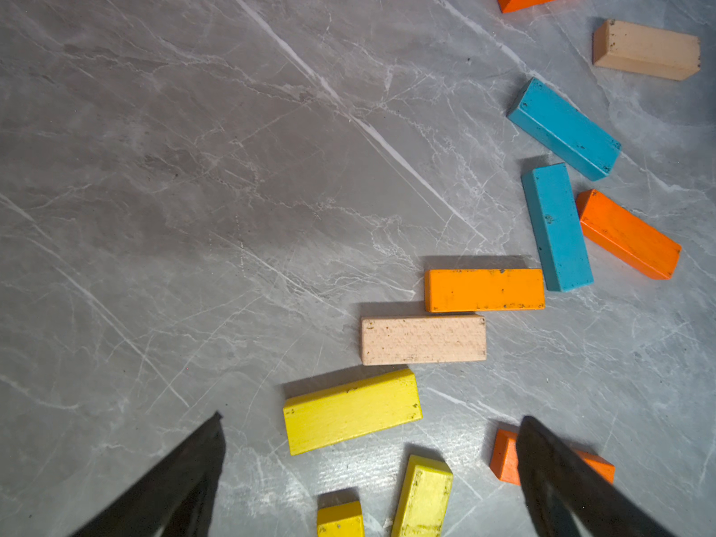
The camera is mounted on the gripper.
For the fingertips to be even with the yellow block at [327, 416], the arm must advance 2.7 inches.
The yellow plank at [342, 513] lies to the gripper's left.
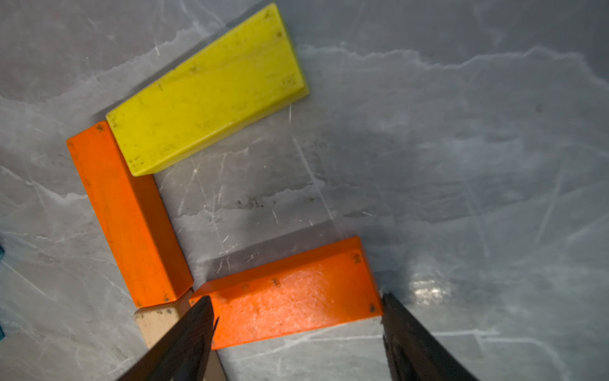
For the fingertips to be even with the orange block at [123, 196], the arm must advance 1.1 inches.
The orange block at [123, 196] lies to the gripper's left.
